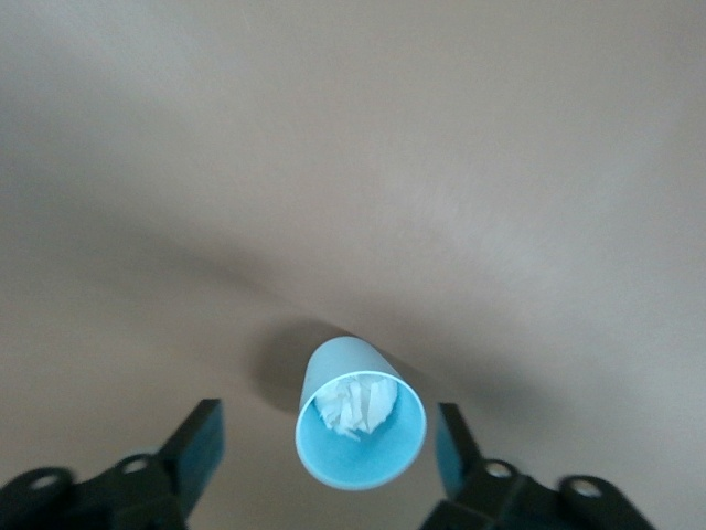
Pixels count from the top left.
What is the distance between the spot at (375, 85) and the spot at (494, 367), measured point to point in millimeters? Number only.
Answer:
237
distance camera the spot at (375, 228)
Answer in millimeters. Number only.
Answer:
312
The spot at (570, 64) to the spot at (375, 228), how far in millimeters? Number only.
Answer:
184
